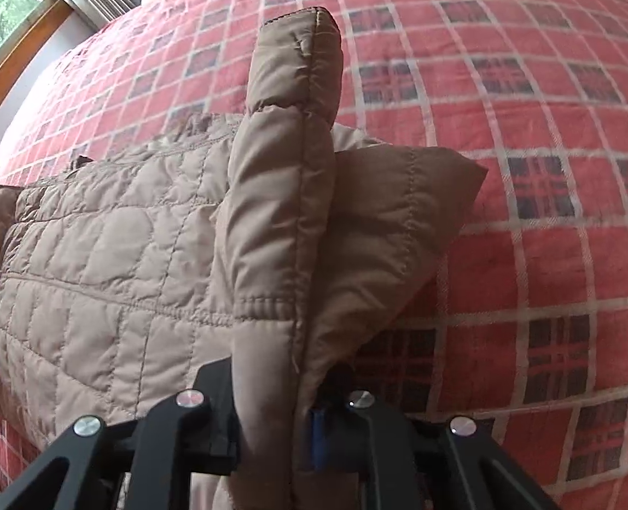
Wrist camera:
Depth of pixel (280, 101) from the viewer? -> 10.1 cm
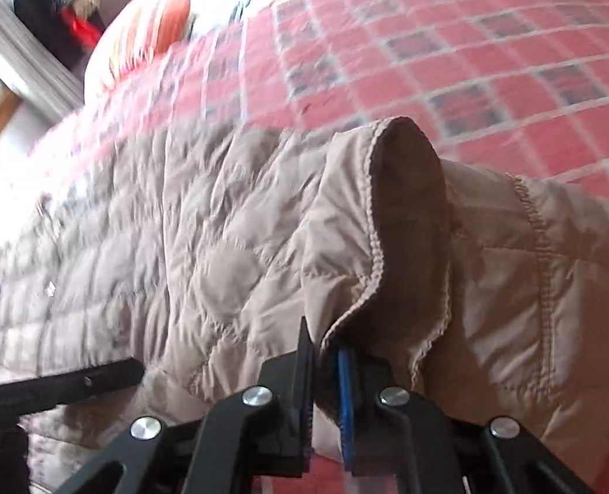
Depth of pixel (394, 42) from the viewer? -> 27.8 cm
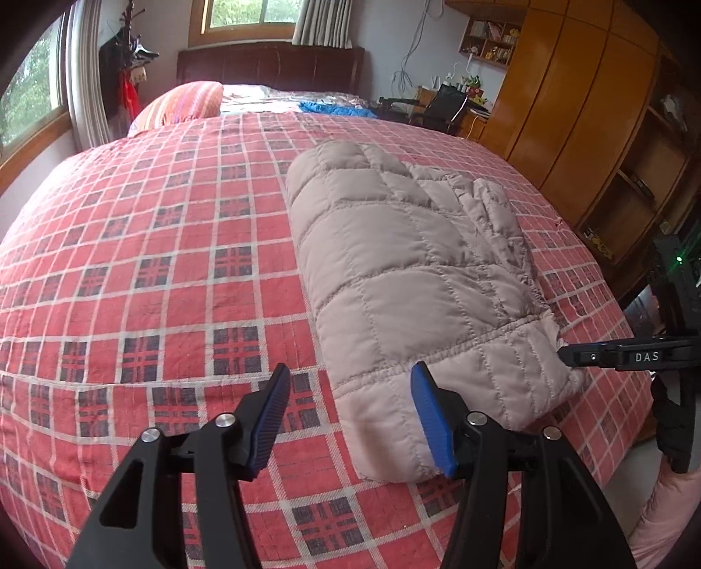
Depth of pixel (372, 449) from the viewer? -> 13.1 cm
